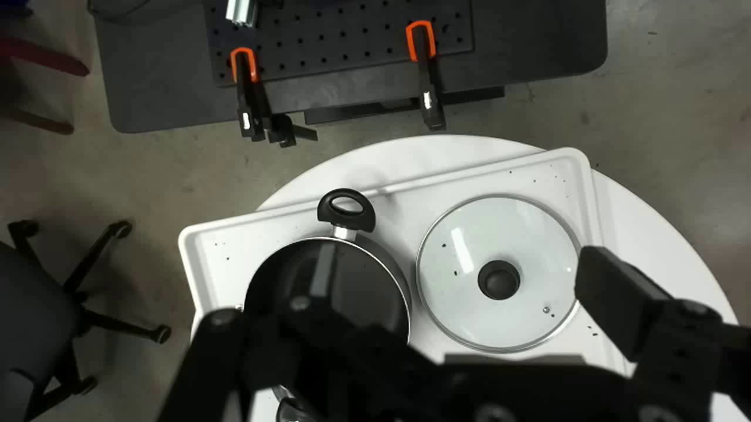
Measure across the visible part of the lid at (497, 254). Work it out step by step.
Actual size ≈ 25.0 cm
Endpoints: (494, 352), (499, 196)
Size in pixels = √((499 − 494)² + (352 − 196)²) = 156 px
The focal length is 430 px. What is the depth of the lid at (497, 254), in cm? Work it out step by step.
Distance from the camera = focal length × actual size / size in pixels = 430 × 25.0 / 156 = 68.9 cm
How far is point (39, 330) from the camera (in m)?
1.264
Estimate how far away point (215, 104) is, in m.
0.532
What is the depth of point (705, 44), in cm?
122.0
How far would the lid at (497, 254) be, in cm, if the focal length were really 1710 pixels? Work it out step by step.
Distance from the camera = focal length × actual size / size in pixels = 1710 × 25.0 / 156 = 274.0 cm
